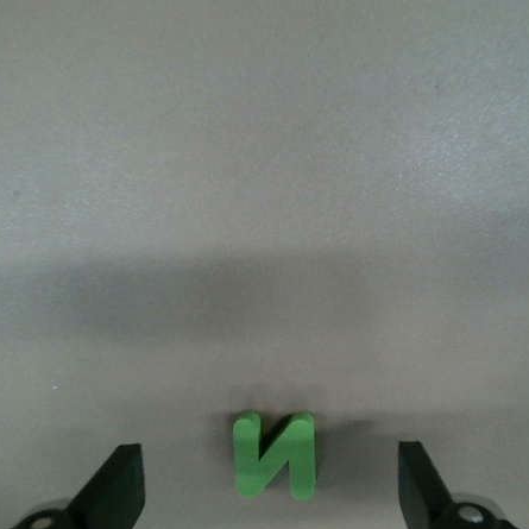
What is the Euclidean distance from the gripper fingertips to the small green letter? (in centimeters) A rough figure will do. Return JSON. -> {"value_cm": 1}
